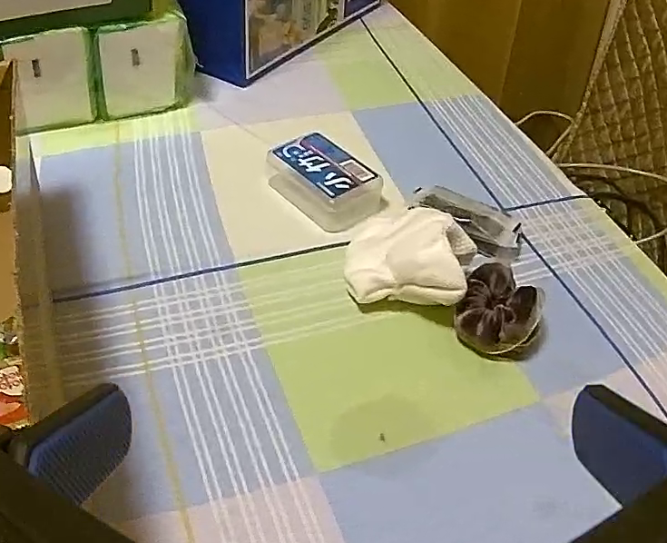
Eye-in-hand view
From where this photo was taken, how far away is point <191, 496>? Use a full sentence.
Point <191, 496> lies at roughly 35cm from the camera.

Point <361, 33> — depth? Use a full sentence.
Looking through the camera, point <361, 33> is about 77cm away.

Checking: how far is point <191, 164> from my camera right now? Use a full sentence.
The camera depth at point <191, 164> is 56cm.

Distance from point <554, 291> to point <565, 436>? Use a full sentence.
Point <554, 291> lies at a distance from point <565, 436> of about 13cm.

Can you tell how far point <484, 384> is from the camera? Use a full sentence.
The depth of point <484, 384> is 42cm.

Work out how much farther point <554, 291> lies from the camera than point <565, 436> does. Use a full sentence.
Along the viewing axis, point <554, 291> lies beyond point <565, 436> by 9cm.

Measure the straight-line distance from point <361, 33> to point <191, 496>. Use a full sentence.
The vector from point <361, 33> to point <191, 496> has a length of 59cm.

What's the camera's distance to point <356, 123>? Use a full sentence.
Point <356, 123> sits 62cm from the camera.

